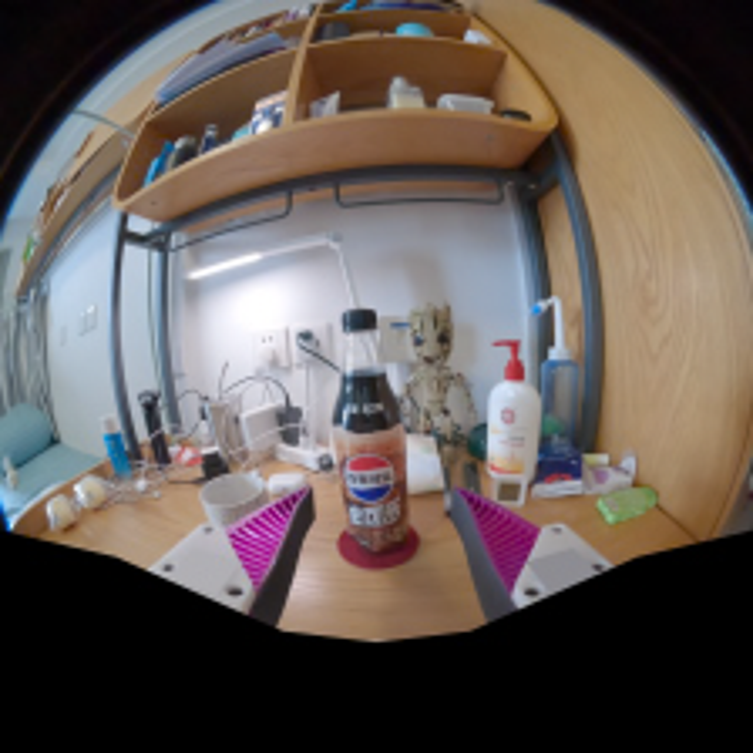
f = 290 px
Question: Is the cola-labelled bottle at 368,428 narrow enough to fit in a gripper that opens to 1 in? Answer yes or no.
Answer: no

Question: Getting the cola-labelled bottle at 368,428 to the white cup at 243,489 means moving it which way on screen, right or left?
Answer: left

